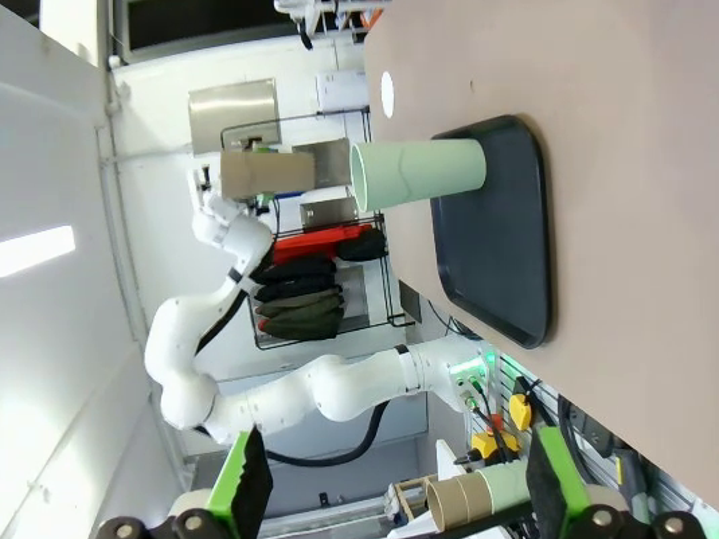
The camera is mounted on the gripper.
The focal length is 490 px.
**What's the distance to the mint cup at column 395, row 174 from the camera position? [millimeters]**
roughly 545 mm

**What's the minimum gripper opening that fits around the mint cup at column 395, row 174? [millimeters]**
roughly 71 mm

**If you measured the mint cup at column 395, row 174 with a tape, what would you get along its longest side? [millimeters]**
roughly 170 mm

